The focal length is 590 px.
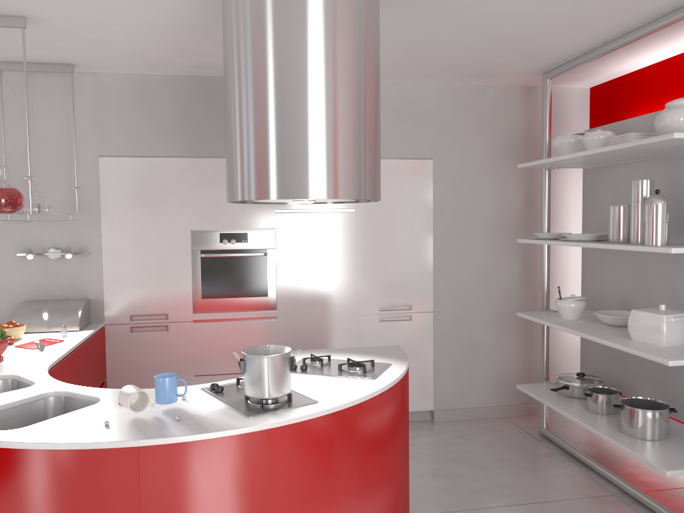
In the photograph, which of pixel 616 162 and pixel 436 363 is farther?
pixel 436 363

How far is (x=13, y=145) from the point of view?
13.0 ft

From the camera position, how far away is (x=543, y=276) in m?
4.22

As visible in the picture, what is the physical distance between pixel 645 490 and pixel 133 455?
2942mm

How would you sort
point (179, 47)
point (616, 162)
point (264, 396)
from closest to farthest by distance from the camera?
point (264, 396) < point (179, 47) < point (616, 162)

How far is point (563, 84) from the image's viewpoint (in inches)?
180

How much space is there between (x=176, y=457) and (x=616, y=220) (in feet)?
8.41

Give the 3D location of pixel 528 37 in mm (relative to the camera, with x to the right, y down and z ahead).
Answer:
(1060, -1246, 3363)

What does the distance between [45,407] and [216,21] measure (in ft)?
6.60

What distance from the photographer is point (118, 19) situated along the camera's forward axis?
9.84 ft

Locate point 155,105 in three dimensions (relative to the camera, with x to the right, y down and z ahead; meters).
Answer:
(-1.30, -1.05, 4.12)

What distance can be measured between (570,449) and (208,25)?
342cm

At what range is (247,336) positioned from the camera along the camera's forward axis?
4320 millimetres

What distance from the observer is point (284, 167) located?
2177 millimetres

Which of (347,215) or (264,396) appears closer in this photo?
(264,396)

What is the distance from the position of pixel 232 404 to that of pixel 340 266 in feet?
7.47

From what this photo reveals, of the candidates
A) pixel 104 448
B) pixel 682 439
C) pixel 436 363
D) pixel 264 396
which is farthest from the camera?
pixel 436 363

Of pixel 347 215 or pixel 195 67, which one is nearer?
pixel 195 67

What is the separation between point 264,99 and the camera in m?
2.18

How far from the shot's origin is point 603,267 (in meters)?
4.08

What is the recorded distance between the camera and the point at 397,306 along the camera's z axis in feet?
14.8

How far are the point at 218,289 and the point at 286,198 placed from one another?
224 cm

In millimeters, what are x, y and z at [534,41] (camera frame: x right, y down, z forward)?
(1120, -1252, 3453)
